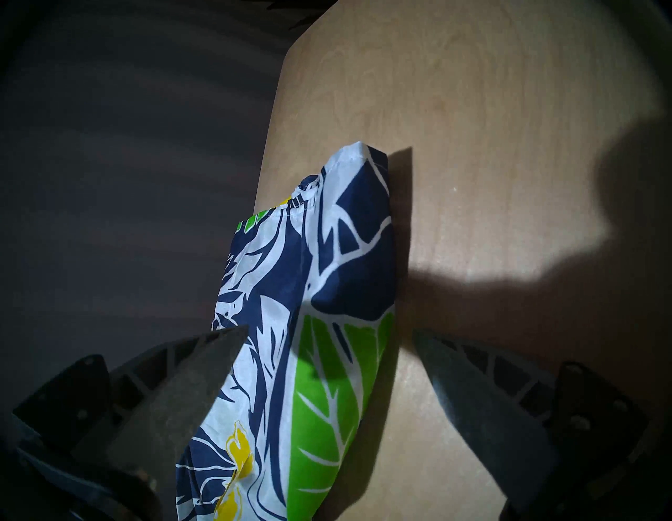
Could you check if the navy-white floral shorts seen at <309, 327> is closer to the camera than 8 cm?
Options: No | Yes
No
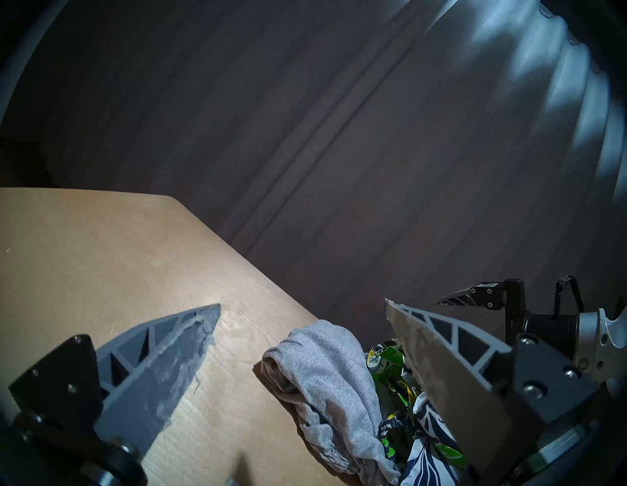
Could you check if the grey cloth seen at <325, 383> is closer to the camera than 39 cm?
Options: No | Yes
Yes
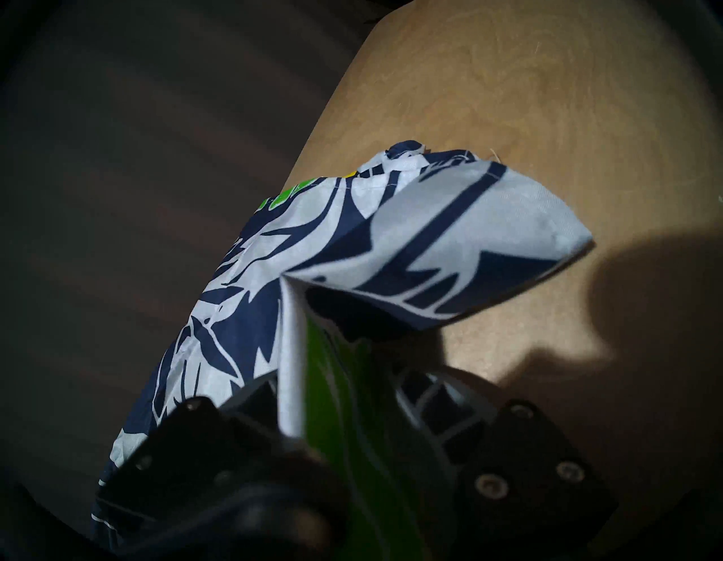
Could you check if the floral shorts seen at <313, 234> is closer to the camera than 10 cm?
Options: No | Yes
No
